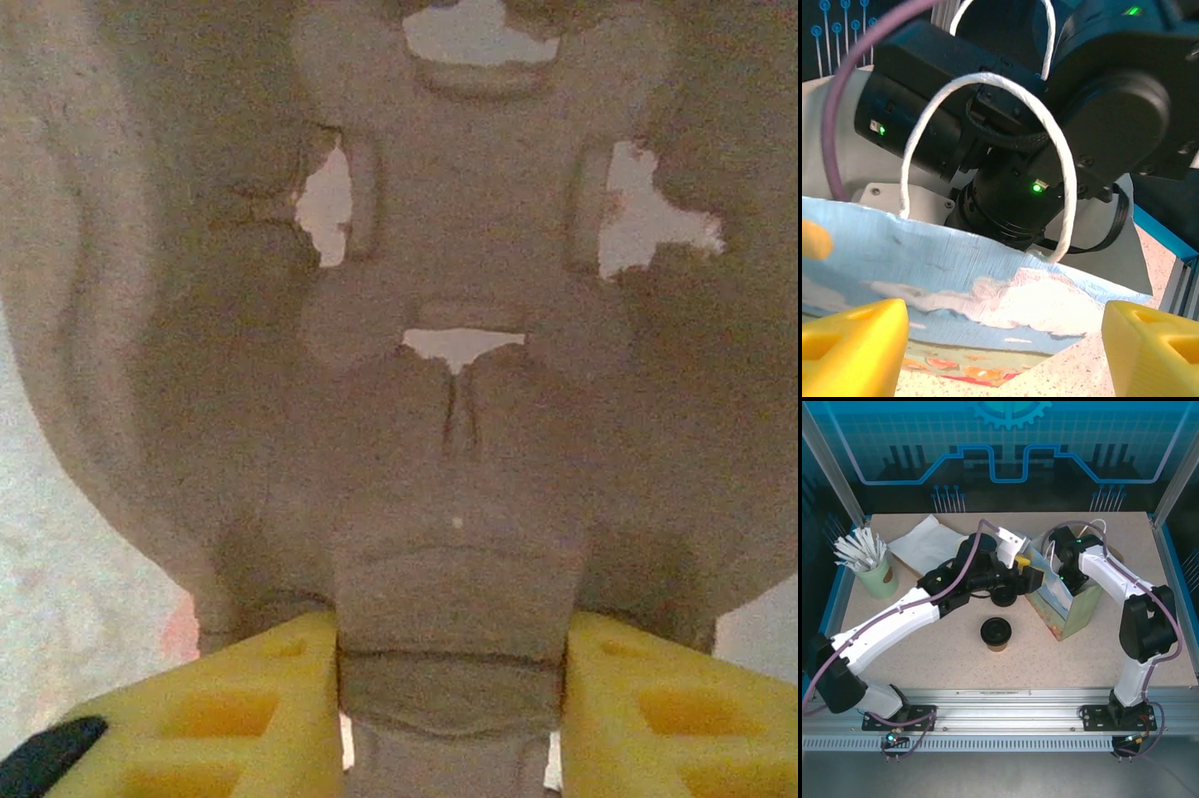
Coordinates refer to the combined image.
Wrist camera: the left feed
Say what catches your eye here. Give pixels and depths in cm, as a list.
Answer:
- pulp cup tray (457, 415): 9.8 cm

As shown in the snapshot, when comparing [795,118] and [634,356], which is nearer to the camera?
[795,118]

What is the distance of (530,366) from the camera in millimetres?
111

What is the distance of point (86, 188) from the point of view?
69 mm

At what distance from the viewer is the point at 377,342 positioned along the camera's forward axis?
4.48 inches

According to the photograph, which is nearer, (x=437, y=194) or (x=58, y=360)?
(x=58, y=360)

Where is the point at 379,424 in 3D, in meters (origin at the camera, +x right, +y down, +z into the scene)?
(-0.003, 0.004, 0.099)

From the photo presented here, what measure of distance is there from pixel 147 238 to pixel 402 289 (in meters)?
0.05

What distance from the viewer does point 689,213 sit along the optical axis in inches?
3.59

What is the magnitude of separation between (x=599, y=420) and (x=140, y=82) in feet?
0.25

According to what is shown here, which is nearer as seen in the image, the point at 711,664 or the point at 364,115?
the point at 711,664

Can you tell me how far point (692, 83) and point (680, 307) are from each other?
31 mm

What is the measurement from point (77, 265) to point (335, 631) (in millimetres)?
52

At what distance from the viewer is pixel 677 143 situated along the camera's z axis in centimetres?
9.2

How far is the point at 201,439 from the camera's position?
0.09m

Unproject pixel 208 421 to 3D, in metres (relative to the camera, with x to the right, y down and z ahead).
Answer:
(-0.026, 0.003, 0.090)

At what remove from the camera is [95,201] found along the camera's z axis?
69mm

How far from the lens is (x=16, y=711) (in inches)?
9.02
